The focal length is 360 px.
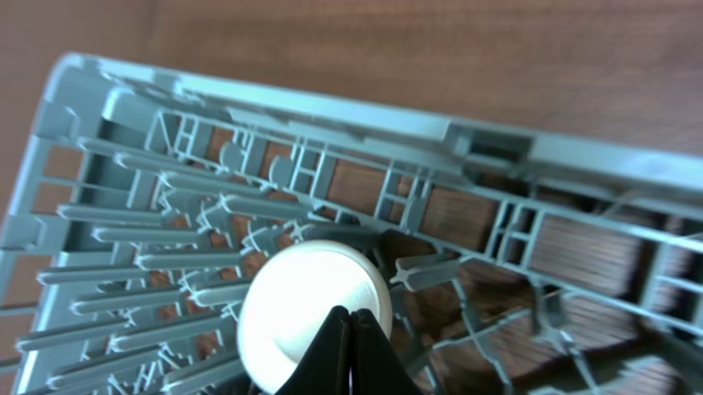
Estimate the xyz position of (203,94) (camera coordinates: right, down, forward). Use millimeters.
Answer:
(-87, -61, 208)

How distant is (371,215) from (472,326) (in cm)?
9.9

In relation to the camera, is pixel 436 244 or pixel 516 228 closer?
pixel 516 228

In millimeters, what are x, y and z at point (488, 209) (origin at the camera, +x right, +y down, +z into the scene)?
(82, 6, 215)

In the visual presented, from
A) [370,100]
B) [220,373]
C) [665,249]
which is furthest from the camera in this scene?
[370,100]

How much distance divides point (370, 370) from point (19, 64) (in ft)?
1.60

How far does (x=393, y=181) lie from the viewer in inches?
9.33

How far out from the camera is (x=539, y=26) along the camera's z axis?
21.9 centimetres

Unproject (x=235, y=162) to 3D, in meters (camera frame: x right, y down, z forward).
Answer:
(-0.096, -0.029, 0.291)

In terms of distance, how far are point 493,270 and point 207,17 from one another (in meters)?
0.37

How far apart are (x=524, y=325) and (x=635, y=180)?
11.7 cm

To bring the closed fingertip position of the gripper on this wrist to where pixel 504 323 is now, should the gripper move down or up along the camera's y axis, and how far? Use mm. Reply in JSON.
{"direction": "down", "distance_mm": 31}

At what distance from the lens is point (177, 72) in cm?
21.4

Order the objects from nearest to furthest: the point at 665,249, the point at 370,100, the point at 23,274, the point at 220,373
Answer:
the point at 665,249, the point at 220,373, the point at 370,100, the point at 23,274

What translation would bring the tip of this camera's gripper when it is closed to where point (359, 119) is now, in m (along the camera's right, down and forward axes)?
(0.004, -0.067, 0.055)

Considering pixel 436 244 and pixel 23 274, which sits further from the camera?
pixel 23 274

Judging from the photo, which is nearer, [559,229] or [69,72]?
[559,229]

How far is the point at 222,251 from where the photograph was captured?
269mm

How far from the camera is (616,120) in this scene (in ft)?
0.64

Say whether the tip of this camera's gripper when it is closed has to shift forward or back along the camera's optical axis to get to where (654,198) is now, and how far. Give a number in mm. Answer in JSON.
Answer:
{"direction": "forward", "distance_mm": 29}

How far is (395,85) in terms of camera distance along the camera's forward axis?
25.9cm

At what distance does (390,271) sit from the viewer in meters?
0.24

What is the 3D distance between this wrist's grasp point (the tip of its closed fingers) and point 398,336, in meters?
0.14

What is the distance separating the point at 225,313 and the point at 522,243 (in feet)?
0.72

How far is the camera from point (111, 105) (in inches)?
12.26

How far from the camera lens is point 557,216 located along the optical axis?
7.76 inches

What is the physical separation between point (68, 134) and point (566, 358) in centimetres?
39.3
